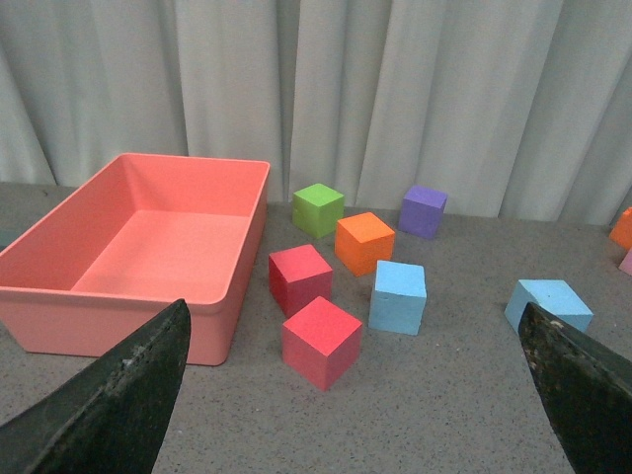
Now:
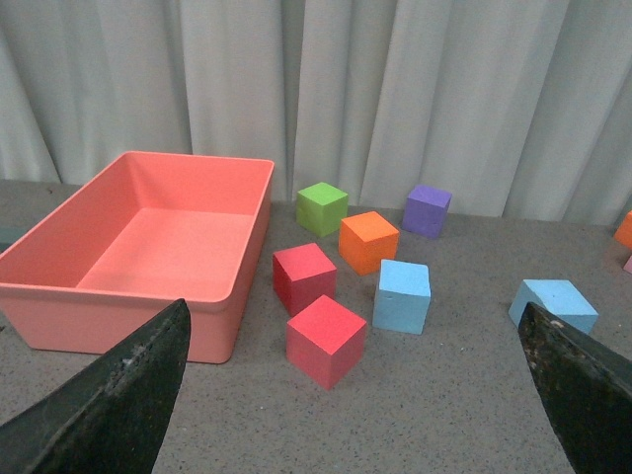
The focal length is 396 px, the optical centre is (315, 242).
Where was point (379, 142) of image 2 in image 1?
[375, 143]
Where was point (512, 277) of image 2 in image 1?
[507, 278]
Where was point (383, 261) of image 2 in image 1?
[379, 262]
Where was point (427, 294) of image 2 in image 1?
[423, 295]
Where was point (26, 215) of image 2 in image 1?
[21, 218]
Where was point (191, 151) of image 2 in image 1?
[186, 153]
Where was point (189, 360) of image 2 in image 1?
[187, 362]
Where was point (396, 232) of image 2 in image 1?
[392, 233]
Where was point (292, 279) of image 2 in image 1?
[288, 281]
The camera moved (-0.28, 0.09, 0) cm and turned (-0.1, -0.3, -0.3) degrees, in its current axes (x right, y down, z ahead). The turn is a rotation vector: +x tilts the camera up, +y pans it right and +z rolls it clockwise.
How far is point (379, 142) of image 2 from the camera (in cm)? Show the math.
In image 1: (375, 143)
Lens distortion: small
Corrected for the turn = (375, 143) rotated by (0.1, 0.3, 0.3) degrees = (378, 143)
Shift in x = 378 - 379 = -1 px, too small to triangulate
Depth by eye ≈ 65.5 cm
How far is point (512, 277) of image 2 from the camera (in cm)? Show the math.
In image 1: (507, 278)
Lens distortion: small
Corrected for the turn = (507, 278) rotated by (0.1, 0.3, 0.3) degrees = (509, 278)
Shift in x = 509 - 512 = -3 px, too small to triangulate
Depth by eye ≈ 57.8 cm
